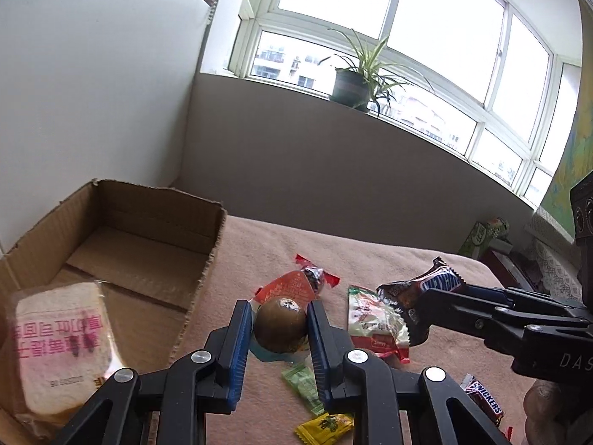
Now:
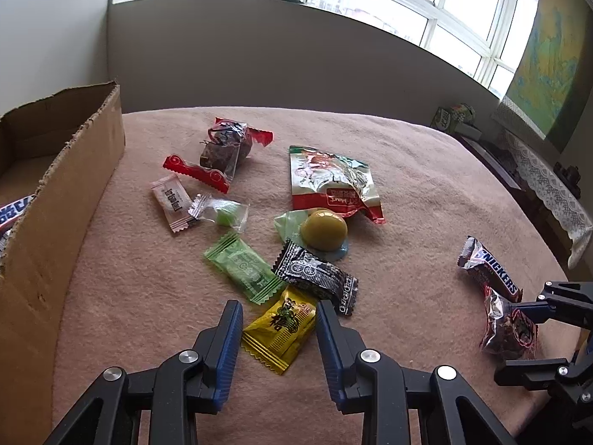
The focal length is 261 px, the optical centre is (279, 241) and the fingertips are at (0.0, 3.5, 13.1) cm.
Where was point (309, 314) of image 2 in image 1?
[344, 423]
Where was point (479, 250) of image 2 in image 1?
[474, 383]
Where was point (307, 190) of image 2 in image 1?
[359, 333]
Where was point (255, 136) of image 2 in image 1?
[326, 278]
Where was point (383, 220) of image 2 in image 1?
[408, 360]
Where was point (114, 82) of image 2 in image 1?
[219, 203]
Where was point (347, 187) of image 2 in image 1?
[388, 334]
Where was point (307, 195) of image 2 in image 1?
[358, 337]
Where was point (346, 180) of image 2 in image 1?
[388, 326]
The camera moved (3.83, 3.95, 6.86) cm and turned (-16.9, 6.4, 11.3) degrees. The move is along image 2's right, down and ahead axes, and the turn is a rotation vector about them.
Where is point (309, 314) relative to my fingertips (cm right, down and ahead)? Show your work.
Same point in image 1: (344, 423)
Lens distortion: too large to triangulate
Depth: about 12.6 cm
Right of the camera = (x - centre x) * depth / focal length = (309 - 279) * 12.6 / 261 = 1.4 cm
Down from the camera = (y - centre y) * depth / focal length = (314 - 241) * 12.6 / 261 = 3.5 cm
From the fingertips = (right, down, depth) - fingertips = (1.4, 3.5, 12.6) - (0.0, 3.5, 13.1) = (1.4, 0.0, -0.5) cm
Between the fingers? yes
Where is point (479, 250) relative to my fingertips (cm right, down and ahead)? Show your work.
Same point in image 1: (474, 383)
Lens distortion: too large to triangulate
Depth: about 17.4 cm
Right of the camera: about 17.1 cm
Down from the camera: about 0.8 cm
From the fingertips = (right, down, depth) - fingertips = (17.1, 0.8, 17.4) - (0.0, 3.5, 13.1) = (17.1, -2.7, 4.3) cm
Between the fingers? no
